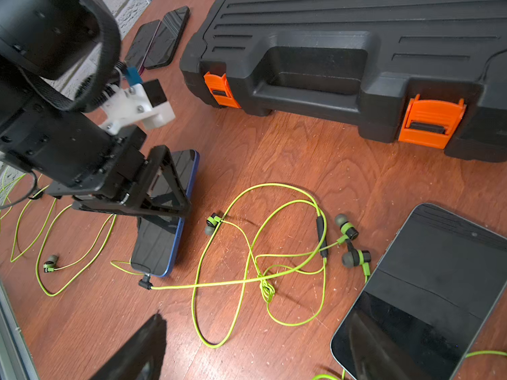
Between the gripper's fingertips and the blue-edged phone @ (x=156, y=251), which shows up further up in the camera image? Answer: The blue-edged phone @ (x=156, y=251)
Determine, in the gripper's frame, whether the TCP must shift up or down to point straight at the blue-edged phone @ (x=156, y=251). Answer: Down
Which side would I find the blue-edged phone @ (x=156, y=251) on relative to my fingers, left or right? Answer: Left
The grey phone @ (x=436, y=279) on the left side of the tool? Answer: No
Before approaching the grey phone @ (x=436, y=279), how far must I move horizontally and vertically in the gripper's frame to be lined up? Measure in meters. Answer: Right 0.135 m, down 0.041 m
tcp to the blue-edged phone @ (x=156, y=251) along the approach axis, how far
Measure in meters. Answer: 0.150 m
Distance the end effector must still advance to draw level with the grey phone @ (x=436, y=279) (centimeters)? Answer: 6.7 cm
